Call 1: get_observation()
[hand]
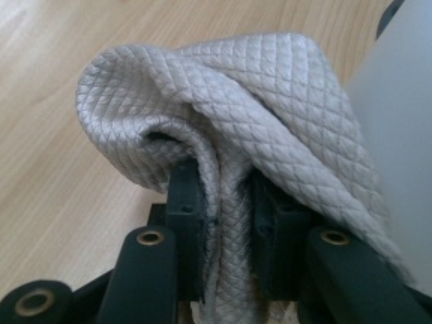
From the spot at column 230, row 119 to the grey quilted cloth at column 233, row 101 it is 0.004 meters.
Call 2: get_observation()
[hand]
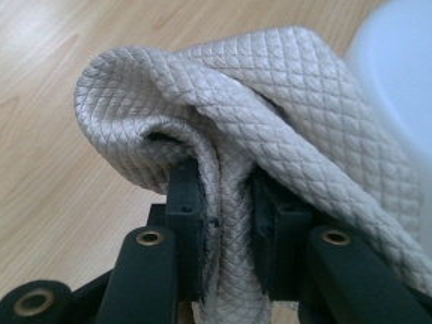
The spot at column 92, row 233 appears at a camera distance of 0.182 meters.
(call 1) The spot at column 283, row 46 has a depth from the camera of 0.084 meters.
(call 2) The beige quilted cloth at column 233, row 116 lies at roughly 0.077 meters from the camera.
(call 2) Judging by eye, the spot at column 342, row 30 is 0.275 meters from the camera.
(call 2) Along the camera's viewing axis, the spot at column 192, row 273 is 0.076 meters out.
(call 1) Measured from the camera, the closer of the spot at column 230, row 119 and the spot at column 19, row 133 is the spot at column 230, row 119.
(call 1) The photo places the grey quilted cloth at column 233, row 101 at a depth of 0.079 meters.
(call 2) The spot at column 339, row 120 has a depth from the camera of 0.078 meters.
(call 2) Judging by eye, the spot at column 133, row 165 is 0.098 meters from the camera.
